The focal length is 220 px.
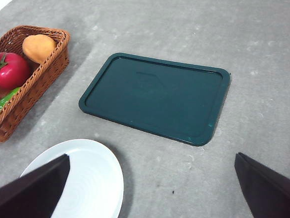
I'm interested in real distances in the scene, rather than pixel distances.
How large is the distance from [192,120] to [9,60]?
1.271 feet

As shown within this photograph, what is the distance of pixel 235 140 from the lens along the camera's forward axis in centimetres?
34.5

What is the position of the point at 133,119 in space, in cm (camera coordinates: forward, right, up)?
(40.4, -2.1, -1.9)

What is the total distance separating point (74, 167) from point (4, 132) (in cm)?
16.8

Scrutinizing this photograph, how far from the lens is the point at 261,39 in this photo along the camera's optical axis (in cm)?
44.8

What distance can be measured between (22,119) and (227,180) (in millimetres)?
404

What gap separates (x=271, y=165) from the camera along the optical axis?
314 millimetres

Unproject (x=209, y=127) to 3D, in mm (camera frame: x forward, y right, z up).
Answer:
(359, 104, -29)

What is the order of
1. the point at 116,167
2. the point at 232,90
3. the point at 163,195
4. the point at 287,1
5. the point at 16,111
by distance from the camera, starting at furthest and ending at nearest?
the point at 287,1, the point at 16,111, the point at 232,90, the point at 116,167, the point at 163,195

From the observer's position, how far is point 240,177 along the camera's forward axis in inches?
4.49

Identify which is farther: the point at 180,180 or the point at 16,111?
the point at 16,111

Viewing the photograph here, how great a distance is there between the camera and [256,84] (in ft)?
1.289

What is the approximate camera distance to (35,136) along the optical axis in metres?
0.437

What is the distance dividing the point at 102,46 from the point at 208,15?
0.264m

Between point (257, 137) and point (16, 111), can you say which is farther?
point (16, 111)

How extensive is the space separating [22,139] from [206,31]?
0.441 meters

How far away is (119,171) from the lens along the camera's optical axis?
0.340 metres

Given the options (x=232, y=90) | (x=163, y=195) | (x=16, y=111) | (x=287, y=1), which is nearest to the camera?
(x=163, y=195)

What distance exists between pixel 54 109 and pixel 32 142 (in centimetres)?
7.7

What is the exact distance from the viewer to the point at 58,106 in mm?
469

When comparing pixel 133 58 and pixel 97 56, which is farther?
pixel 97 56

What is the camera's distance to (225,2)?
539mm

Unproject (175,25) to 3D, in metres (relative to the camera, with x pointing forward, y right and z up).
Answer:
(0.531, 0.071, 0.198)
